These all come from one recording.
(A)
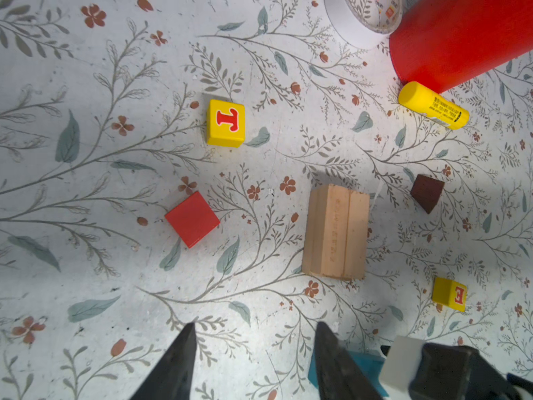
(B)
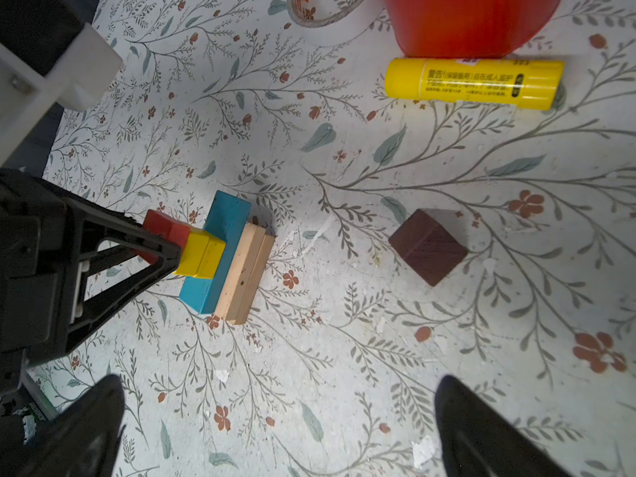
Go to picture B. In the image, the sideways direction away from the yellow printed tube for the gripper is left.
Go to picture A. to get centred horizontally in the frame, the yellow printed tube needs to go left.
